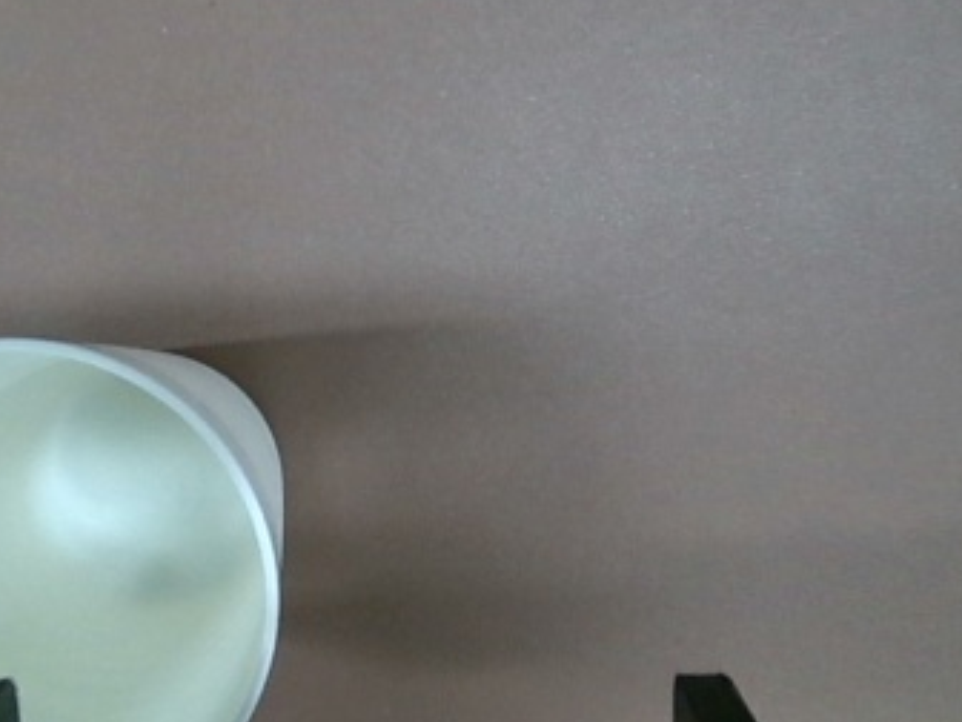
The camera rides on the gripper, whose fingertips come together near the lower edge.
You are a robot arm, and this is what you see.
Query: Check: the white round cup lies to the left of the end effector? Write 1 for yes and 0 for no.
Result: 1
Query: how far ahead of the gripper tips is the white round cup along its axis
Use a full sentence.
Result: The remaining forward travel before the fingers are even with the white round cup is 7.4 centimeters.
